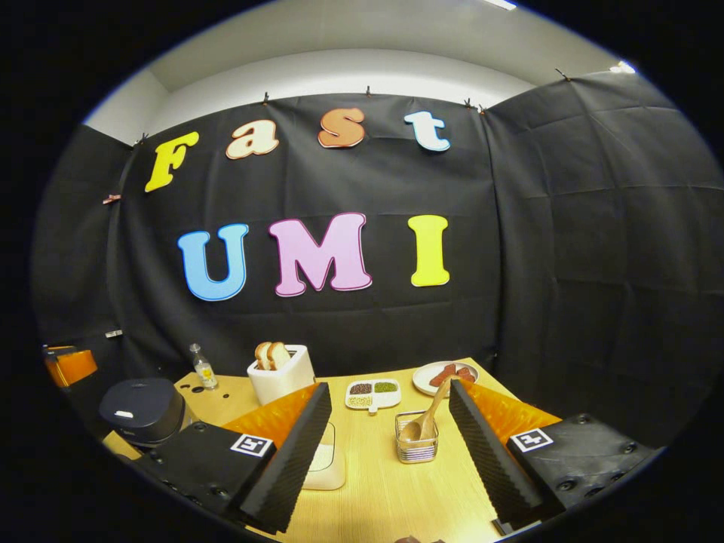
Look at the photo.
Prompt: What's the length of the vector from the point at <421, 127> to the point at <378, 191>? Report lengths in inches. Use a full sentence.
Response: The real-world distance between the point at <421, 127> and the point at <378, 191> is approximately 20.1 in.

Prompt: What's the length of the vector from the point at <504, 237> to the point at <288, 234>? Report lengths in inches. Use a full sentence.
Response: The real-world distance between the point at <504, 237> and the point at <288, 234> is approximately 36.2 in.

Prompt: What's the length of the vector from the point at <310, 214> to the point at <335, 99>? Report lengths in inches. Use a full sentence.
Response: The real-world distance between the point at <310, 214> and the point at <335, 99> is approximately 29.0 in.

Prompt: Estimate how far from the lens the point at <288, 234> is. Report lengths in inches. Use a full sentence.
Response: The camera's distance to the point at <288, 234> comes out to 34.0 in.

Prompt: How far away from the viewer does the point at <310, 214> sit? Report lengths in inches. Use a full sentence.
Response: The z-distance from the camera to the point at <310, 214> is 34.8 in.

Prompt: Estimate the distance between the camera and the point at <335, 99>. Report lengths in inches. Use a full sentence.
Response: The camera is separated from the point at <335, 99> by 36.2 in.

Prompt: Determine whether the point at <480, 243> is positioned at a distance of less than 60 in from the camera. (yes/no)
Response: yes

Prompt: From where this photo was taken, how far away is the point at <421, 127>? Report lengths in inches. Use a full sentence.
Response: The point at <421, 127> lies at roughly 38.9 in from the camera.

